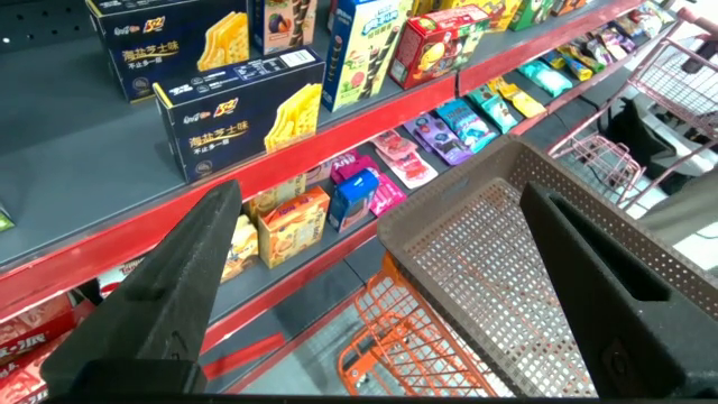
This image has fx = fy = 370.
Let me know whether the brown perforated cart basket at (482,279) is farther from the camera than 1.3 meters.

no

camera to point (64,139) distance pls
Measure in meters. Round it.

0.41 meters

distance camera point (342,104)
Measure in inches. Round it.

20 inches

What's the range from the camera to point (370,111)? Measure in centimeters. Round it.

53 centimeters

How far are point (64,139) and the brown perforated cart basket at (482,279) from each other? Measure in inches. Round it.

23 inches

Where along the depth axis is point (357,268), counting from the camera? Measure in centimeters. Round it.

132 centimeters

